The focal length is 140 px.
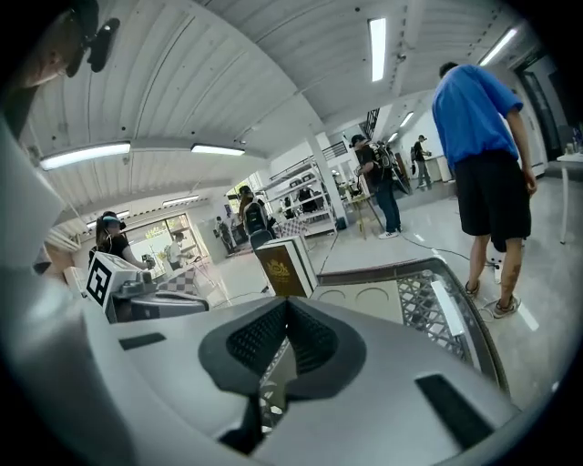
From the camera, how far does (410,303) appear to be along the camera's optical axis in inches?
10.20

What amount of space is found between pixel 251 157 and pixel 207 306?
4018 mm

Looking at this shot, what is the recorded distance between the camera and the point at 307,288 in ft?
1.44

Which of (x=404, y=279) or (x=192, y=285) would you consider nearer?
(x=404, y=279)

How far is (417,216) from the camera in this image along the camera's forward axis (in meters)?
2.17

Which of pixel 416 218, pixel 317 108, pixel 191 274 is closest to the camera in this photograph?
pixel 191 274

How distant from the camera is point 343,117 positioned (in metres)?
2.69

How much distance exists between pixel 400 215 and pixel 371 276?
315.3 cm

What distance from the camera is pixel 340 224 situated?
336.1 centimetres

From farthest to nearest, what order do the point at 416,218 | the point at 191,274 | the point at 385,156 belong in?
the point at 416,218
the point at 385,156
the point at 191,274

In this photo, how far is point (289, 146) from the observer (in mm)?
3540

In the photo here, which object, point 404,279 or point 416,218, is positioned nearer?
point 404,279

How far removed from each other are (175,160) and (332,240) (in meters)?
3.77

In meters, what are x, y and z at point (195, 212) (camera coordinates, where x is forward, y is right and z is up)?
(4.974, -3.890, 0.722)

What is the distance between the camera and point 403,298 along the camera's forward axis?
28.9cm

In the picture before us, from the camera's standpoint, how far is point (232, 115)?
184.7 centimetres

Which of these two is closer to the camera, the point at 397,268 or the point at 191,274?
the point at 397,268

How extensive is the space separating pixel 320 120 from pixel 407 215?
2.89m

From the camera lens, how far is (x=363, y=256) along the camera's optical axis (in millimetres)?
1803

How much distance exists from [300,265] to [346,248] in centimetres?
205.9

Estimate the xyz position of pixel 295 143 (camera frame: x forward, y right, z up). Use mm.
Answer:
(3425, 153, 2401)

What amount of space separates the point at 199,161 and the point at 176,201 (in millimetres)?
1744

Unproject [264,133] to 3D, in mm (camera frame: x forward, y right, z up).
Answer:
(2771, -589, 2246)
